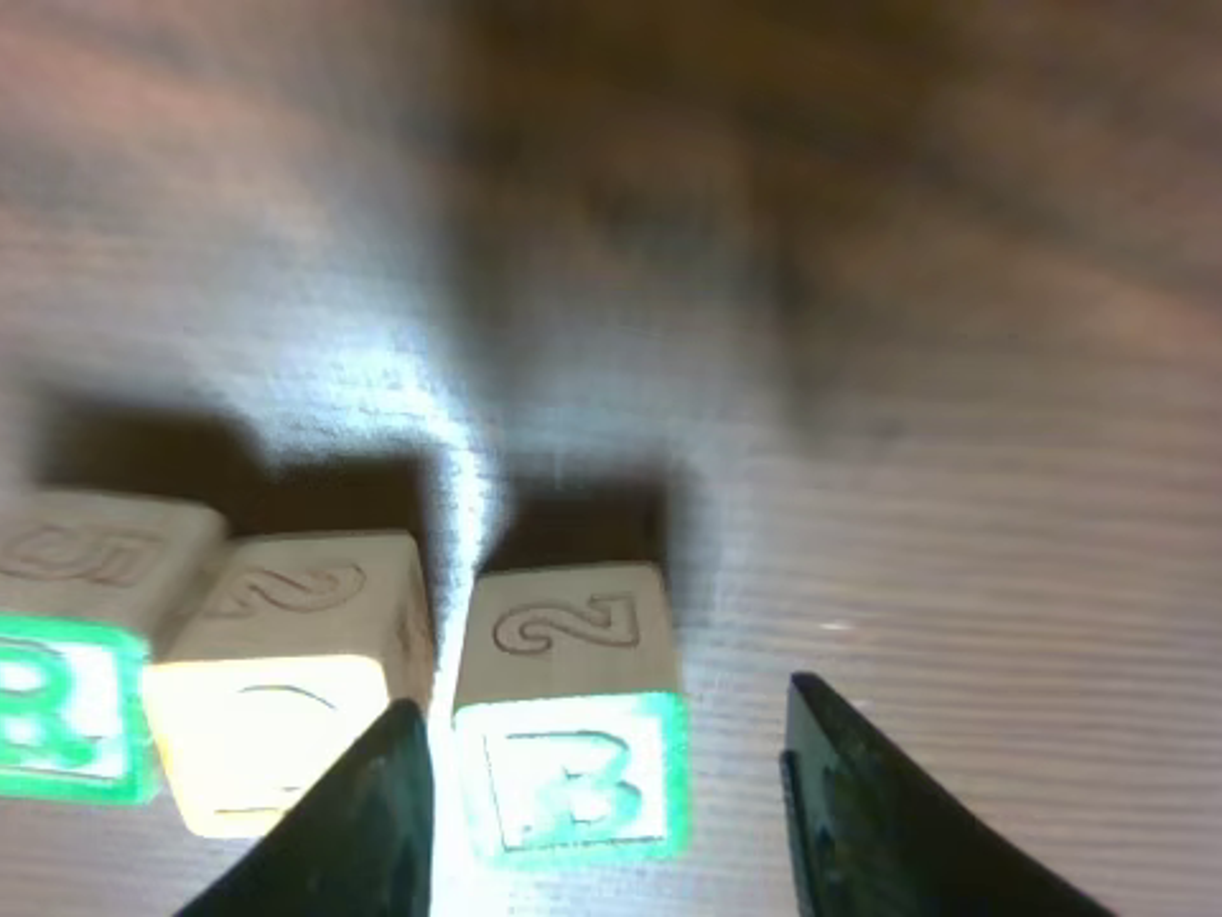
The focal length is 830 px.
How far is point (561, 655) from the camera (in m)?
0.11
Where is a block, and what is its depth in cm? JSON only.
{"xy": [304, 638], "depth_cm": 10.3}
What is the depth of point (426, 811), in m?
0.09
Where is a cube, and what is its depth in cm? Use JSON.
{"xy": [16, 640], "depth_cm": 9.8}
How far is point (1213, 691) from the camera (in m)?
0.14
